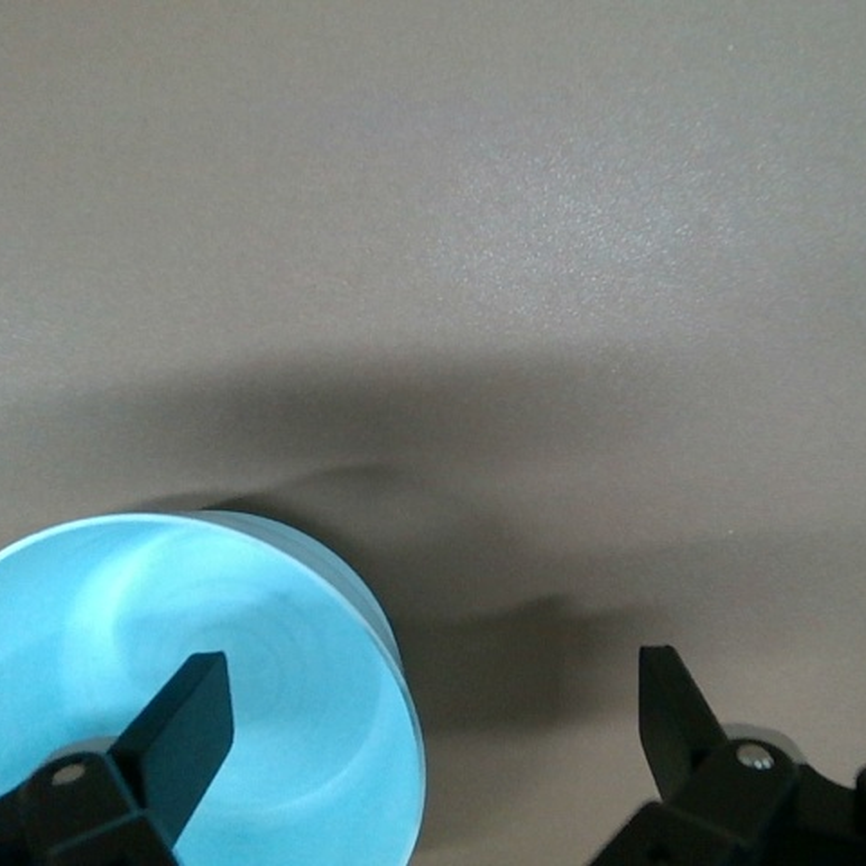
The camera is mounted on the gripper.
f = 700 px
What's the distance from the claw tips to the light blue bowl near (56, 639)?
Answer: 10.5 cm.
